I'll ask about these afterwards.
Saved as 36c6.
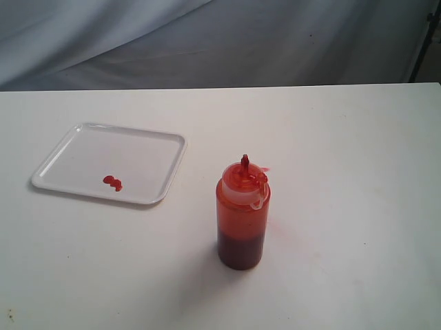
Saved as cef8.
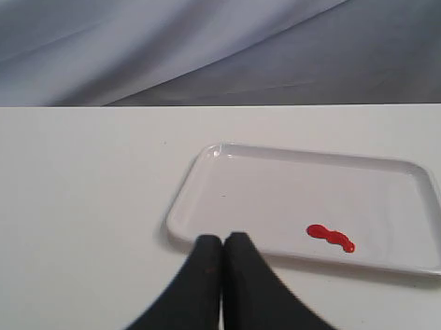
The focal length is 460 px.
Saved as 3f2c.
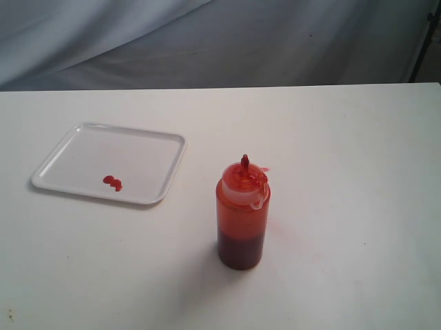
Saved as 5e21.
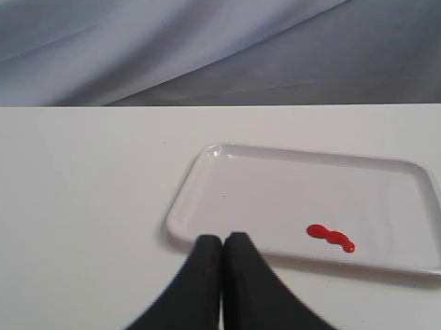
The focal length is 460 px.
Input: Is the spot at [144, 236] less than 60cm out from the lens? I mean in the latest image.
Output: yes
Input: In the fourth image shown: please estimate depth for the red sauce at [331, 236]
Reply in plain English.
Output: The distance from the camera to the red sauce at [331, 236] is 43.1cm.
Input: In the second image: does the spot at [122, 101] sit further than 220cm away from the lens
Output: no
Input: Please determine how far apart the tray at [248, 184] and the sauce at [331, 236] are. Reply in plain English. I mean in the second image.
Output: Straight-line distance, the tray at [248, 184] to the sauce at [331, 236]: 11.7cm.
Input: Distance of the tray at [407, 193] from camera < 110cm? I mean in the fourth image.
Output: yes
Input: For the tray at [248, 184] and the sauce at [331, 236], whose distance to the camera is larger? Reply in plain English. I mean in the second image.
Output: Of the tray at [248, 184] and the sauce at [331, 236], the more remote from the camera is the tray.
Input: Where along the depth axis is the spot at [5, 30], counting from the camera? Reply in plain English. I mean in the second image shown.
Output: From where the picture was taken, the spot at [5, 30] is about 101.7cm away.
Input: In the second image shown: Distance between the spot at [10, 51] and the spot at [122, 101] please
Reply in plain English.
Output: The spot at [10, 51] and the spot at [122, 101] sit about 27.1cm from each other.
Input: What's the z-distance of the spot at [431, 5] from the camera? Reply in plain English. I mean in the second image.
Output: Measured from the camera, the spot at [431, 5] is 112.9cm away.
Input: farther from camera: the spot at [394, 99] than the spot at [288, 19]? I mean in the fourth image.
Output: yes
